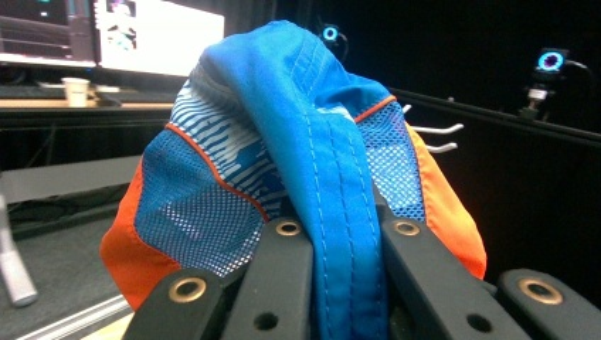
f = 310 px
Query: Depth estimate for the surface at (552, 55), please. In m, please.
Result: 1.01
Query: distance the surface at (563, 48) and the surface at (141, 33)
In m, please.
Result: 1.62
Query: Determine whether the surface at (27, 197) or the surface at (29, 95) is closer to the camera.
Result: surface at (29, 95)
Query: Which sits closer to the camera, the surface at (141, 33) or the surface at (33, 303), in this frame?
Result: surface at (33, 303)
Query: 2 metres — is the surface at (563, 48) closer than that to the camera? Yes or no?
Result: Yes
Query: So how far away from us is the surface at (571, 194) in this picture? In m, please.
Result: 0.99
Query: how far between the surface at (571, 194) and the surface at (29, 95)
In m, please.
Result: 1.84
